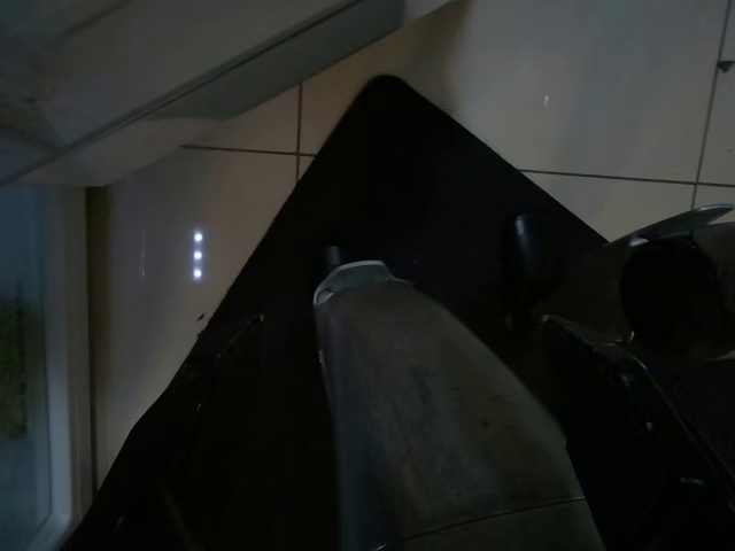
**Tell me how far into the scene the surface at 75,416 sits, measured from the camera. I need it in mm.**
585

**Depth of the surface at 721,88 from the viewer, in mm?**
662

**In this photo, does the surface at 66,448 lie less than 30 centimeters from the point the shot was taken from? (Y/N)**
N

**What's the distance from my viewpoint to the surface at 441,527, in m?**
0.097

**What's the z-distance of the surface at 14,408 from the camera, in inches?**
21.0

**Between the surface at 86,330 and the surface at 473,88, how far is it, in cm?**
60.4

